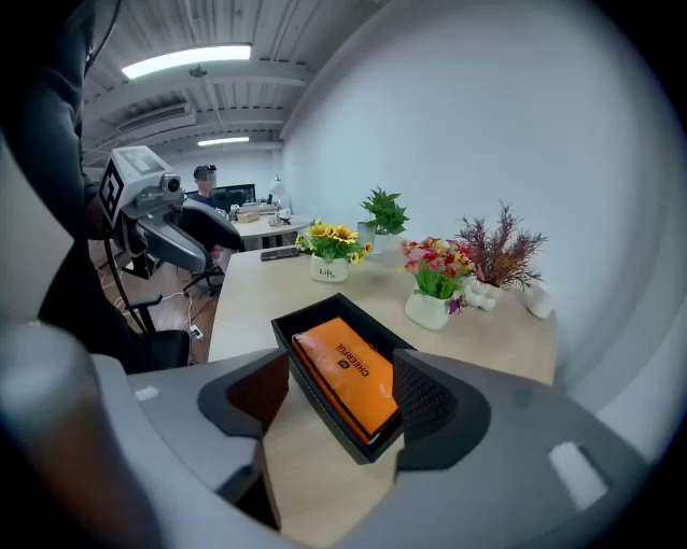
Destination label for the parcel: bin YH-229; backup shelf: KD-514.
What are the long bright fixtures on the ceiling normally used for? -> Lighting the room
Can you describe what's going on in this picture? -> A gripper is held over a light wooden table in an office-like room, with its two jaws on either side of a black tray that holds an orange item. Several potted plants and flowers stand along the white wall. In the background, a person sits near another desk with a monitor.
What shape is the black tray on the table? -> The black tray is rectangular with raised sides.
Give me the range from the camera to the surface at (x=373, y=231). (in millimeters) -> 650 mm.
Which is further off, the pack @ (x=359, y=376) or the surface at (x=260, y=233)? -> The surface at (x=260, y=233).
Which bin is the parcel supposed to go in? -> Bin YH-229
